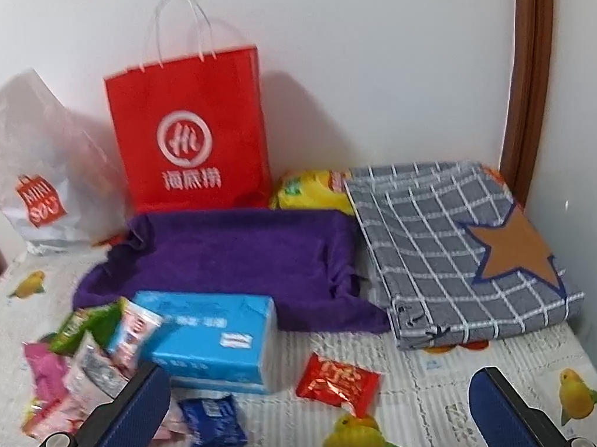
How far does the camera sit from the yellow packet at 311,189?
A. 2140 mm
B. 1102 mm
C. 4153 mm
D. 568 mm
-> D.
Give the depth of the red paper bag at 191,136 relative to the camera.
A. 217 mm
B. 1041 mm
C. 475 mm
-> C.
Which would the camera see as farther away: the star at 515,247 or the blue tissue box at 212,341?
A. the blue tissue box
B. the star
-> B.
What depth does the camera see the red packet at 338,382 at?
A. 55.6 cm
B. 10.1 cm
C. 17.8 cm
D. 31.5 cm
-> D.
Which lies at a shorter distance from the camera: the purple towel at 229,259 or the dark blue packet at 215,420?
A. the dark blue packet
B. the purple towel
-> A.
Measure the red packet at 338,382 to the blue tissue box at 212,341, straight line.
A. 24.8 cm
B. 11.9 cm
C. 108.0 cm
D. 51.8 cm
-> B.
